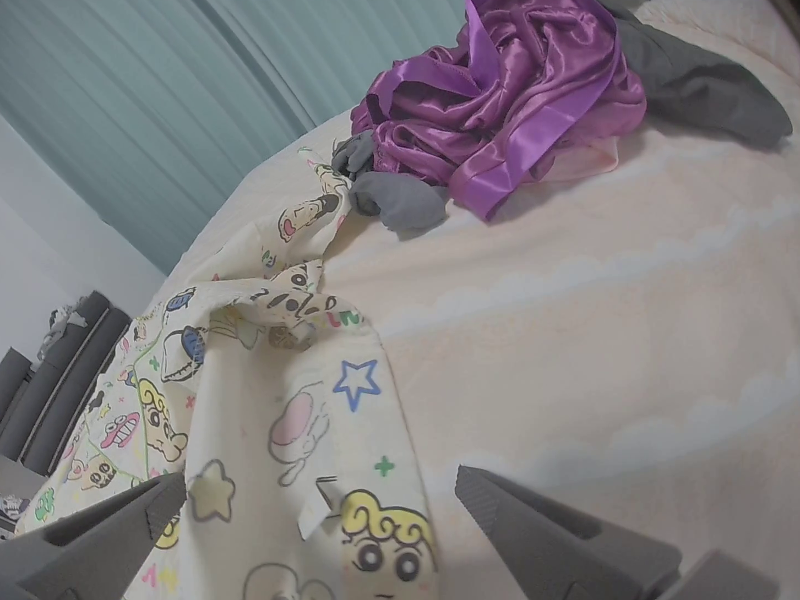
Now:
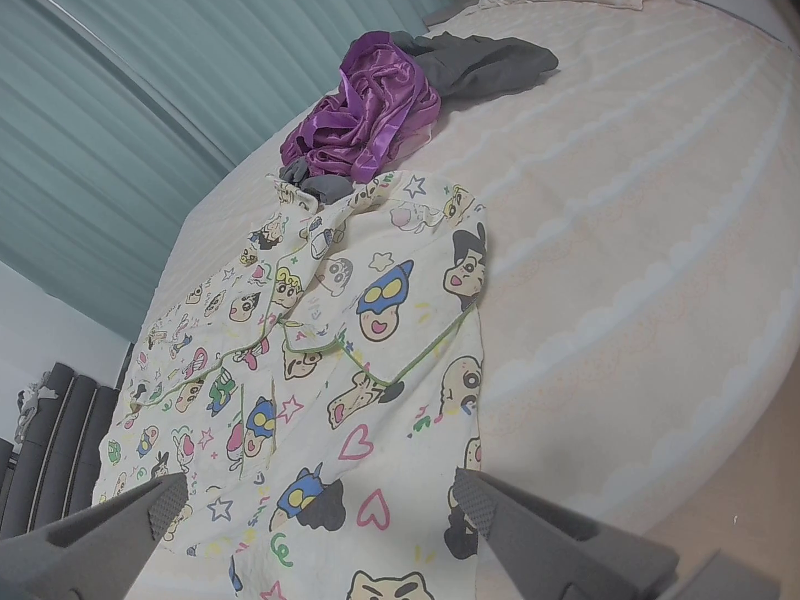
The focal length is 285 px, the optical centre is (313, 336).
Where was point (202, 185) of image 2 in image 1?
[276, 141]
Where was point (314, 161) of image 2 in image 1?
[385, 142]
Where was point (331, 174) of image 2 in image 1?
[411, 174]
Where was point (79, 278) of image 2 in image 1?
[134, 212]
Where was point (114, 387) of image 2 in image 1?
hidden
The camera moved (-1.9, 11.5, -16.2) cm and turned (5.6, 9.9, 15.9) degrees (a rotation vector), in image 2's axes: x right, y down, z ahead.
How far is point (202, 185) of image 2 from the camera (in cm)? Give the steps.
In image 1: (276, 141)
Lens distortion: too large to triangulate
Depth ~ 147.7 cm
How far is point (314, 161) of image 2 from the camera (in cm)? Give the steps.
In image 1: (385, 142)
Lens distortion: too large to triangulate
Depth ~ 35.5 cm
